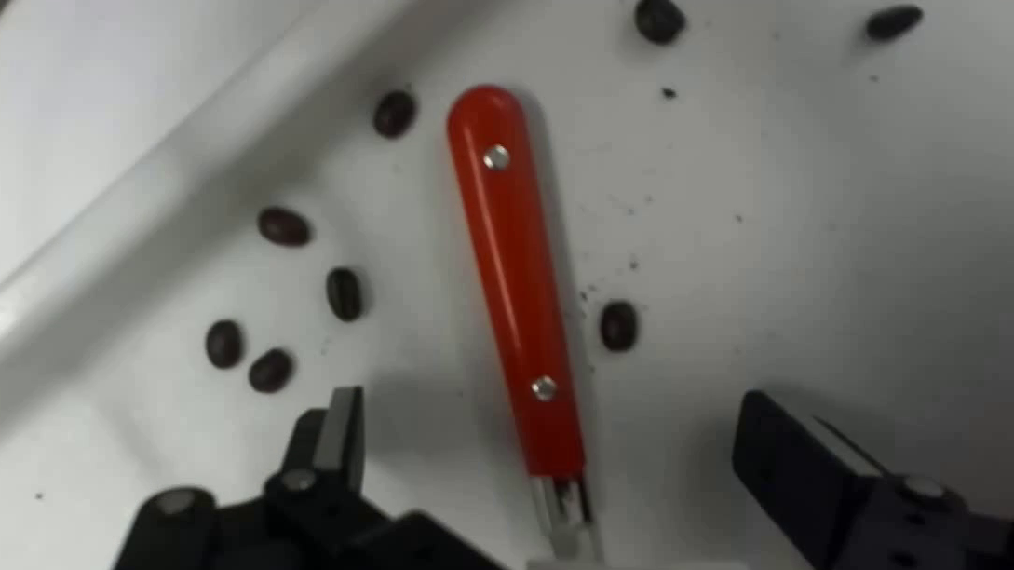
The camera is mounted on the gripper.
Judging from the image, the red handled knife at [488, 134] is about 0.110 meters long.
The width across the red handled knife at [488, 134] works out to 0.015 meters.
